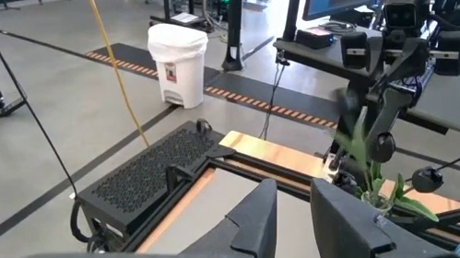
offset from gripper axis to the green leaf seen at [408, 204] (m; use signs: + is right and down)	[0.206, 0.184]
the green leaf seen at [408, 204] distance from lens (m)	0.455
